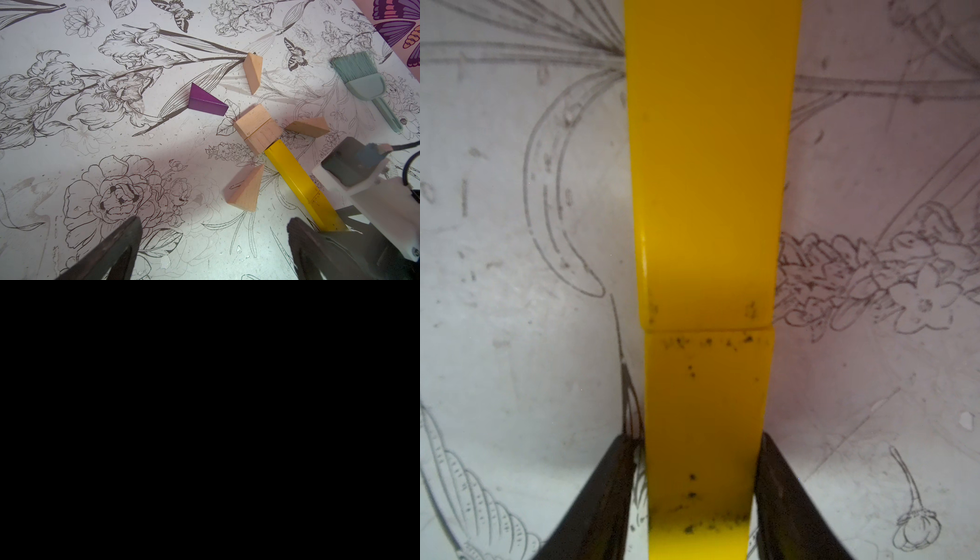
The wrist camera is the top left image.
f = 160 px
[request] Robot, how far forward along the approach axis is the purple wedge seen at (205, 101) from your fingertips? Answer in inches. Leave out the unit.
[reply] 6.3
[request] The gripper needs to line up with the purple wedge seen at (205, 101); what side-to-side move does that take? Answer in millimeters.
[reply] left by 15
